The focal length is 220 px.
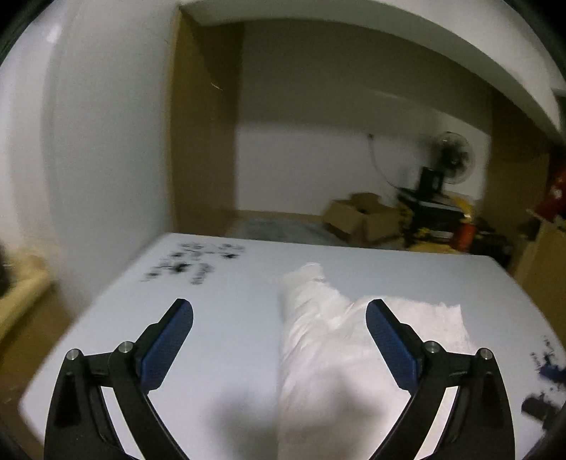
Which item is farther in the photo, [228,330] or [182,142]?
[182,142]

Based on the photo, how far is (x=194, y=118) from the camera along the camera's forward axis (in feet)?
3.019

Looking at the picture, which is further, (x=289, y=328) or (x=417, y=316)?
(x=289, y=328)

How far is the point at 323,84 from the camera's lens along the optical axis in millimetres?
1483

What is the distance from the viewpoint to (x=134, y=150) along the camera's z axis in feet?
1.789

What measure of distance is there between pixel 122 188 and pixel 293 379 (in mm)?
658

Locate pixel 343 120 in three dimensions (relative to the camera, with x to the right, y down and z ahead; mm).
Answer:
(500, -901, 1594)

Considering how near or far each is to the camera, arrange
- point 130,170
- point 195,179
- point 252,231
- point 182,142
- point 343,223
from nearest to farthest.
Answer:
point 130,170 → point 182,142 → point 195,179 → point 343,223 → point 252,231

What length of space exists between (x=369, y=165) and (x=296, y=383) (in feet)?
5.979

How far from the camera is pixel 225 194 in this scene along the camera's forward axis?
1.607 meters

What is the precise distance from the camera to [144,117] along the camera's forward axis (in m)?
0.557

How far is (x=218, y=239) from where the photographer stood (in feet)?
2.385

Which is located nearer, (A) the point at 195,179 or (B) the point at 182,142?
(B) the point at 182,142

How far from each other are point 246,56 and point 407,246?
2044 mm

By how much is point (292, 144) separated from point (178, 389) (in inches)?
70.44

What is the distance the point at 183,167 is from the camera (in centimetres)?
91.4

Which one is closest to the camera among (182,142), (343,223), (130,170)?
(130,170)

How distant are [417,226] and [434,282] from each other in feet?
3.712

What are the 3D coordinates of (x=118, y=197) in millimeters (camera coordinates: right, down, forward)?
(-488, -100, 509)

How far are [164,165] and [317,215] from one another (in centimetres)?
143.1

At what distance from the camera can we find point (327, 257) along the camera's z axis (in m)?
0.613

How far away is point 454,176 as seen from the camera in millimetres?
1361

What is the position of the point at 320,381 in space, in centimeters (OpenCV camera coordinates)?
(4.3, 17.1, 20.3)
